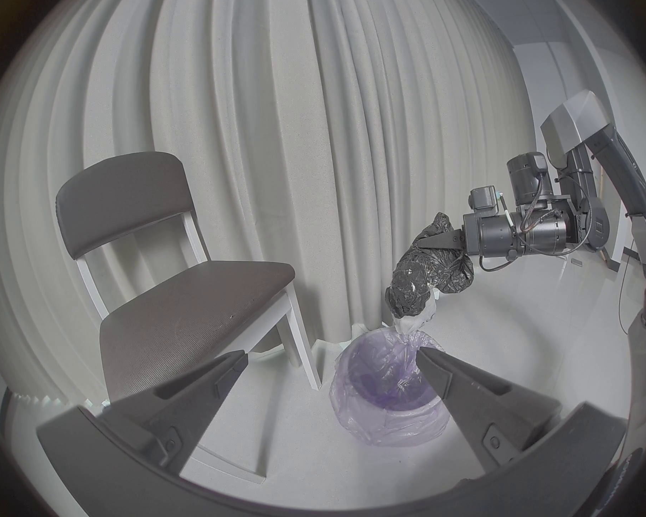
Which of the two, the spot at pixel [288, 375] or the spot at pixel [464, 153], is further from the camera?
spot at pixel [464, 153]
If I'm looking through this camera, how far away is the spot at pixel [260, 414], in cm? Roughly is fine. Number only.
45
I'm wondering how far the spot at pixel [193, 287] is from the spot at pixel [288, 375]. Measure in cm. Roughly is fine. Number only.
46
What's the camera-distance offset of the spot at pixel [271, 367] beyond the spot at pixel [201, 238], in cm? Roughly is fine. Number only.
10
How much distance lies between the spot at pixel [464, 153] and the spot at pixel [201, 238], point to point, in cm? Roughly is fine. Number only.
119
